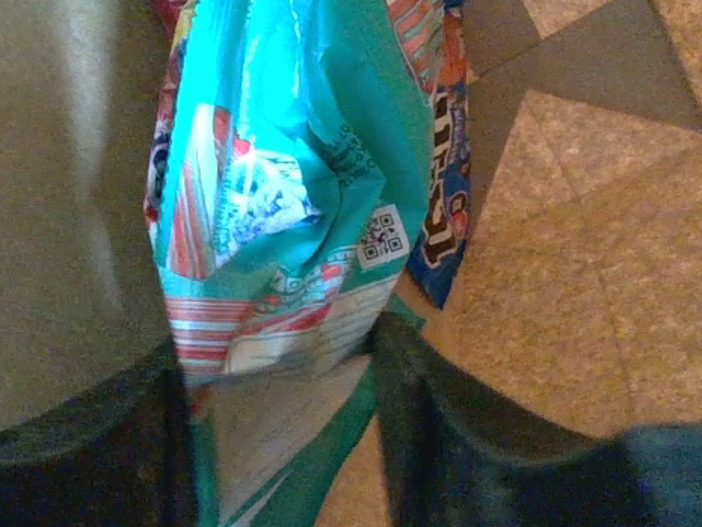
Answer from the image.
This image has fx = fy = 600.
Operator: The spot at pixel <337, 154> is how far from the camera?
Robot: 10.1cm
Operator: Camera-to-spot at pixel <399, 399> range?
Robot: 10.9cm
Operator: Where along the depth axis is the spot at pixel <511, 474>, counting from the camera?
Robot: 5.0cm
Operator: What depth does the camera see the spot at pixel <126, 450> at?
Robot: 7.7cm
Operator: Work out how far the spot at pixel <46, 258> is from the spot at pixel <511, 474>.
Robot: 12.1cm
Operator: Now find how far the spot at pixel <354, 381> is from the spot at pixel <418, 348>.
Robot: 2.7cm
